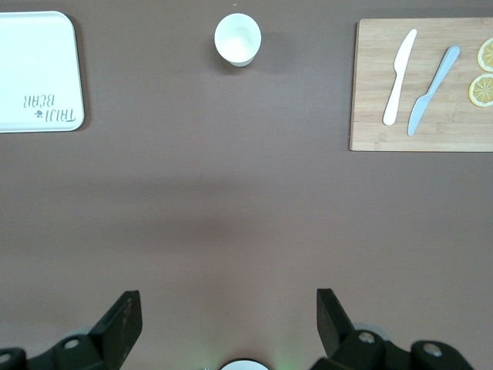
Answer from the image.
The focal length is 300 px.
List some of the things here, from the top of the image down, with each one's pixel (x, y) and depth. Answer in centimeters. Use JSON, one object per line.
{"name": "white cup", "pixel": [237, 38], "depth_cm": 50.4}
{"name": "light blue knife", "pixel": [452, 52], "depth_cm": 54.0}
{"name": "white knife", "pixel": [403, 54], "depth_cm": 54.5}
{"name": "white tray", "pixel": [41, 89], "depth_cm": 58.6}
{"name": "wooden cutting board", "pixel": [451, 122], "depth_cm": 56.5}

